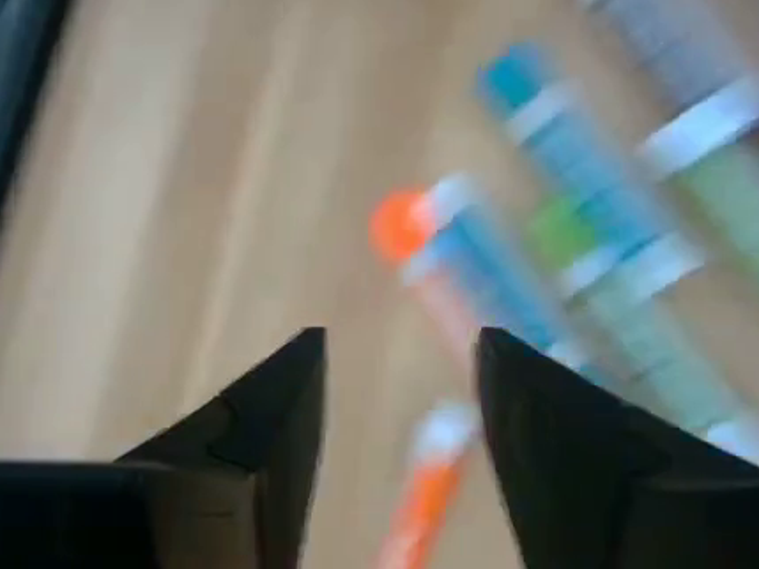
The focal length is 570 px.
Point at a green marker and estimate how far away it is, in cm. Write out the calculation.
Position in the image: (680, 380)
Opposite edges: (627, 366), (677, 324)
Apparent size = sqrt((677 - 627)^2 + (366 - 324)^2) = 65 px
Actual size: about 2.5 cm
Depth = focal length * actual size / apparent size = 570 * 2.5 / 65 = 21.9 cm
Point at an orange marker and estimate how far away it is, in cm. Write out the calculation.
Position in the image: (448, 430)
Opposite edges: (408, 481), (452, 496)
Apparent size = sqrt((452 - 408)^2 + (496 - 481)^2) = 46 px
Actual size: about 1.8 cm
Depth = focal length * actual size / apparent size = 570 * 1.8 / 46 = 22.3 cm
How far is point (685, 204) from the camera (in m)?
0.23
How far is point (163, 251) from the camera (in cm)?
29.5
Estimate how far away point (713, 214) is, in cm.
22.4
